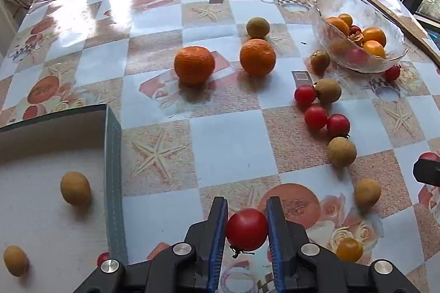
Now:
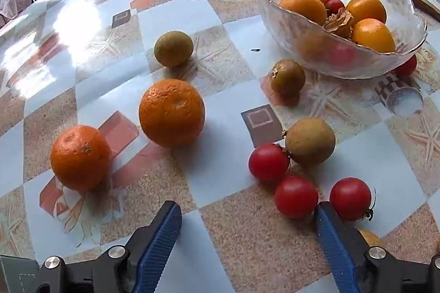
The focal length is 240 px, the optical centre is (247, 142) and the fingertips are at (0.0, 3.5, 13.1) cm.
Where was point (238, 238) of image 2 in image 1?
[281, 128]
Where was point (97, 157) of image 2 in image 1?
[210, 65]
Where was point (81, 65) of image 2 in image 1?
[186, 18]
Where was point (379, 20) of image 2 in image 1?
[380, 43]
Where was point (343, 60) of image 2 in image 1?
[354, 59]
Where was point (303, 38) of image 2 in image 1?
[334, 40]
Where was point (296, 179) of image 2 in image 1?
[317, 106]
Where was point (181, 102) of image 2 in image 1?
[268, 51]
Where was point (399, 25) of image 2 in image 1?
[393, 49]
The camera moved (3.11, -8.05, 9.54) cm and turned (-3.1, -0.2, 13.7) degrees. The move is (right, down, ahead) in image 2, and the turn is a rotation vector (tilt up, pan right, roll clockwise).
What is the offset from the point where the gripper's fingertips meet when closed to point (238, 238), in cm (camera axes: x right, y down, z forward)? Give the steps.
Same point in image 1: (281, 128)
Lens distortion: small
Corrected for the turn = (281, 128) rotated by (3.1, 0.2, -13.7) degrees = (276, 107)
Disparity in y = 107 − 238 = -131 px
Pixels from centre = 107 − 142 = -35 px
Depth = (focal length × move down − pixels from centre × move ahead) / disparity = (240 × (-8.05) − (-35) × 9.54) / (-131) = (-1932 − (-333.9)) / (-131) = -1598.1 / (-131) = 12.2 cm
Right of the camera ≈ -0.5 cm
Down from the camera ≈ 5.2 cm
From the fingertips = (right, down, depth) − fingertips = (-0.5, 5.2, 12.2) − (0.0, 3.5, 13.1) = (-0.5, 1.7, -0.9) cm
Would the fingertips close on that exact spot? maybe
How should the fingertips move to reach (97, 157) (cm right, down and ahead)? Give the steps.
Same point in image 1: (210, 65)
Lens distortion: too large to triangulate
Estimated depth ≈ 11.1 cm
Right of the camera ≈ -8.1 cm
Down from the camera ≈ 0.8 cm
From the fingertips = (right, down, depth) − fingertips = (-8.1, 0.8, 11.1) − (0.0, 3.5, 13.1) = (-8.1, -2.7, -2.0) cm
Would the fingertips close on that exact spot? no
